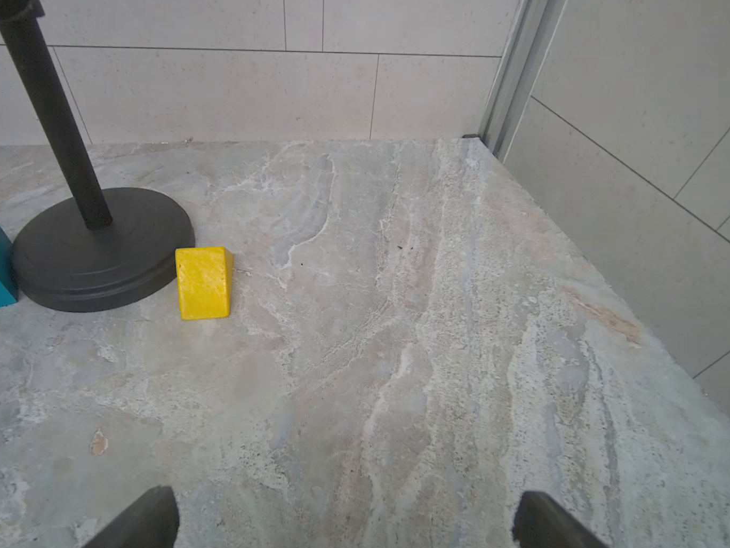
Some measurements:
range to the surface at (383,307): 24.6cm
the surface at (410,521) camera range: 15.8cm
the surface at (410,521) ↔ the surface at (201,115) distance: 39.1cm
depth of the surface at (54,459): 15.9cm
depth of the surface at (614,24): 33.2cm
